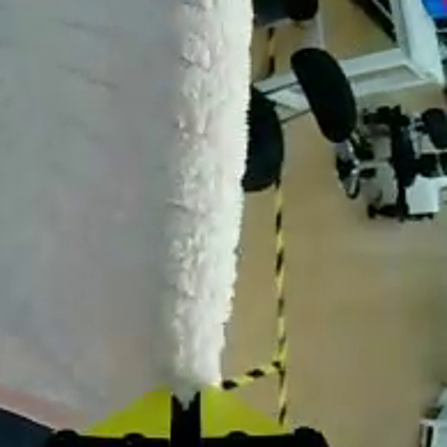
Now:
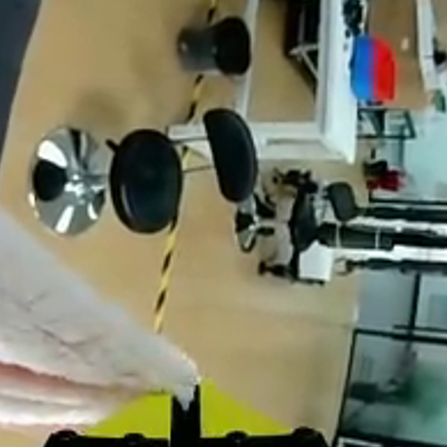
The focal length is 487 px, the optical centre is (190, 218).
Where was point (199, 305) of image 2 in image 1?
[315, 260]
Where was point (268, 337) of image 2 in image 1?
[388, 280]
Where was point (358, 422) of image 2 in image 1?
out of view
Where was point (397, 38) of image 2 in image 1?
out of view
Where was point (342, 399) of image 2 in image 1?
out of view
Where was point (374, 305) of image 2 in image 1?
out of view
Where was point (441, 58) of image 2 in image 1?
out of view
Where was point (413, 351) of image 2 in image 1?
out of view
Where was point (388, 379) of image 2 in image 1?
out of view
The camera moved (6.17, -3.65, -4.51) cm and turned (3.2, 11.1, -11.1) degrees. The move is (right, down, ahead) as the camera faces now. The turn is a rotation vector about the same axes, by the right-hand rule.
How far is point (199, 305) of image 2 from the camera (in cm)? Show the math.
In image 1: (315, 260)
Lens distortion: small
With the camera's turn undone = (315, 260) rotated by (-3.2, -11.1, 11.1) degrees = (206, 300)
Shift in x = 206 - 199 = 7 px, too small to triangulate
Depth ≈ 236.6 cm
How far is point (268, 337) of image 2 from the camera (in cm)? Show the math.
In image 1: (388, 280)
Lens distortion: too large to triangulate
Depth ≈ 307.1 cm
